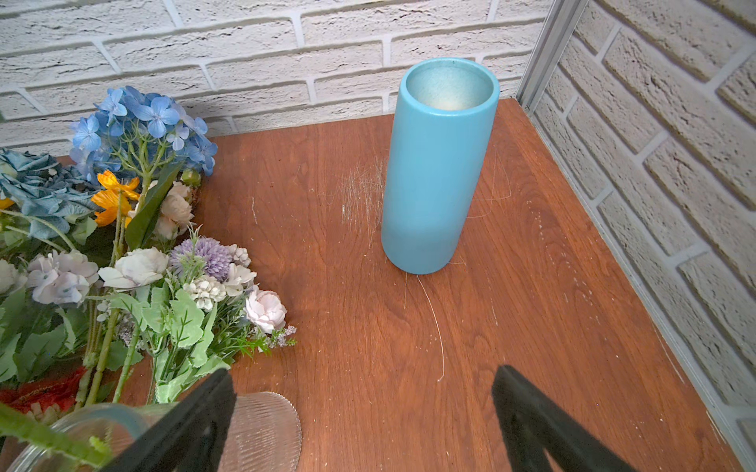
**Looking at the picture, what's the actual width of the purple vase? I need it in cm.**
Purple vase not found

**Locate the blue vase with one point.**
437,163

